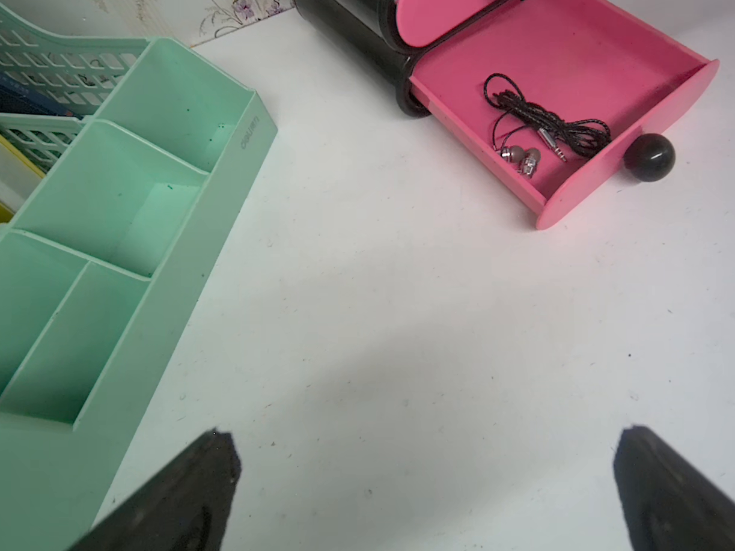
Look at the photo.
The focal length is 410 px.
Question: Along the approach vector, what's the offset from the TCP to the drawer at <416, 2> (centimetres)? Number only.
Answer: 23.4

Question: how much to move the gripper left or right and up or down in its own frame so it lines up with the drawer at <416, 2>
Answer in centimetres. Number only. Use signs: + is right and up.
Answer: (-0.7, 8.7)

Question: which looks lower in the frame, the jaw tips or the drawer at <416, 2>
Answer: the jaw tips

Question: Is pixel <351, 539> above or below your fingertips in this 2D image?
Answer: below

